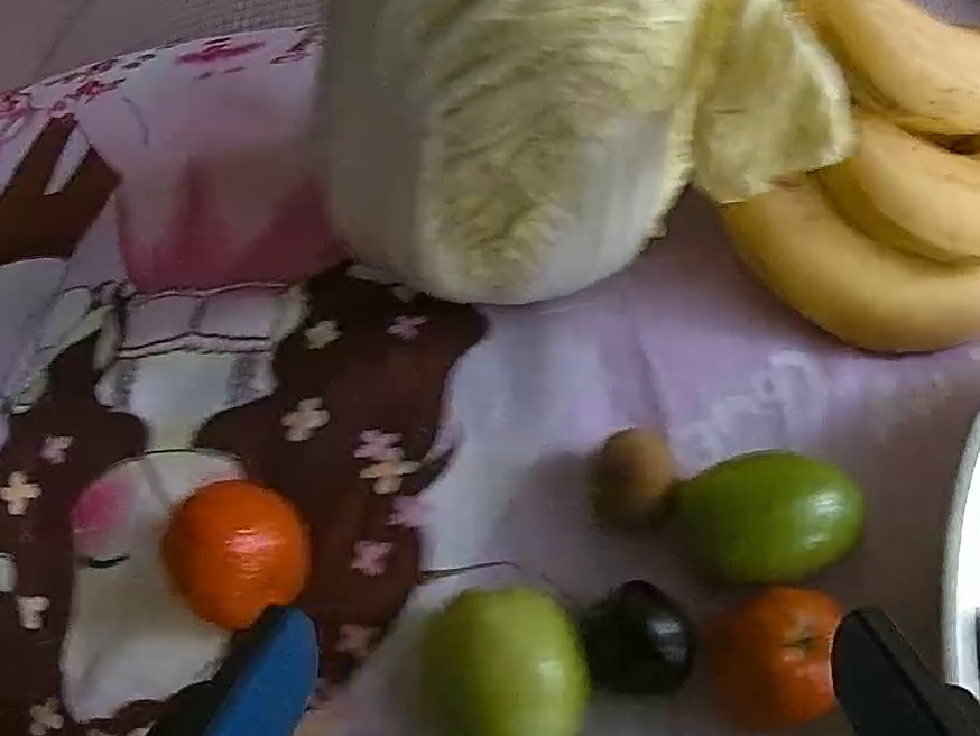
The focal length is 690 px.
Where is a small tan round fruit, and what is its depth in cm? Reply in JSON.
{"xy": [631, 467], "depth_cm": 18.3}
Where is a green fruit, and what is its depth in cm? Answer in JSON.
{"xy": [507, 684], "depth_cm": 14.8}
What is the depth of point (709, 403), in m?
0.210
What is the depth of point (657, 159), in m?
0.159
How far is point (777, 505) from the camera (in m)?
0.171
